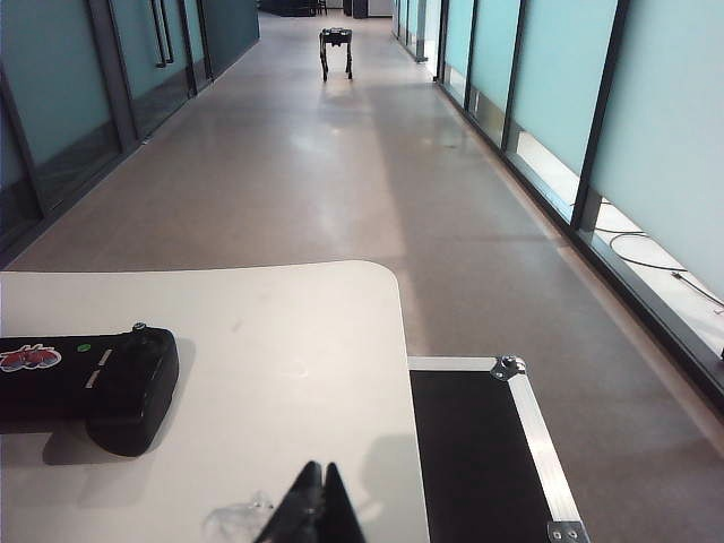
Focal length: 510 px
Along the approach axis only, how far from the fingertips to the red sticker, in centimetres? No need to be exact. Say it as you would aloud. twenty-four centimetres
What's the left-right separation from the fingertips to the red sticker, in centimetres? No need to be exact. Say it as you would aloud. twenty-six centimetres to the left
